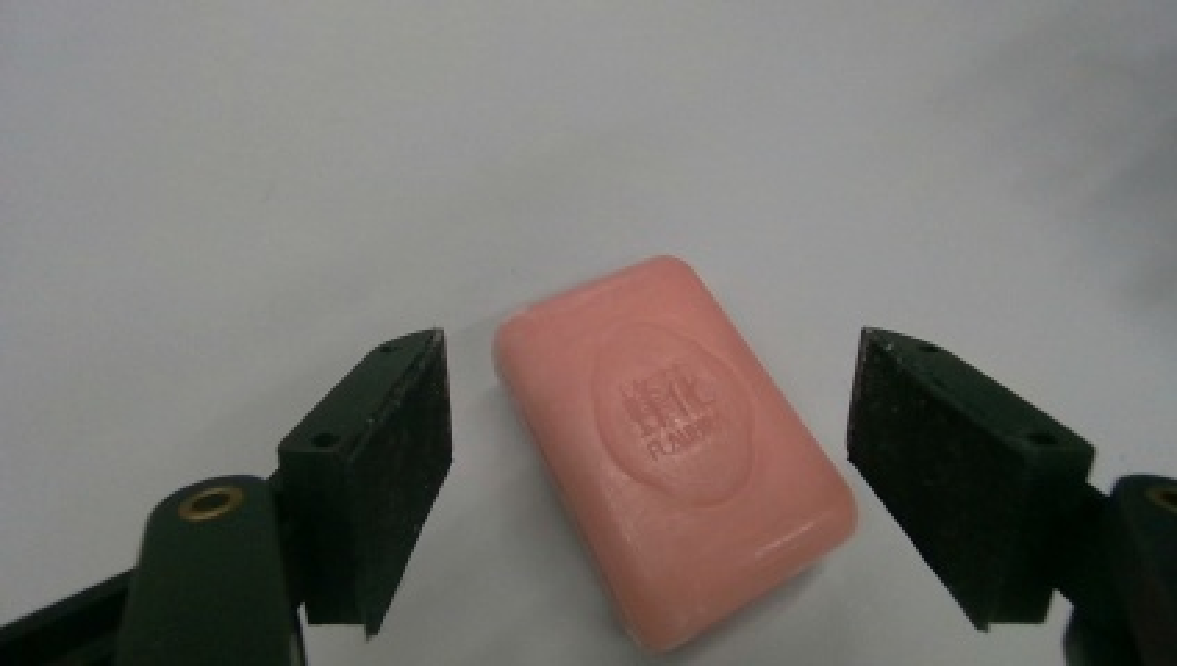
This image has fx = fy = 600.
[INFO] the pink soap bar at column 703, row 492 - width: 5.0 centimeters
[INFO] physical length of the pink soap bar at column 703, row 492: 7.4 centimeters
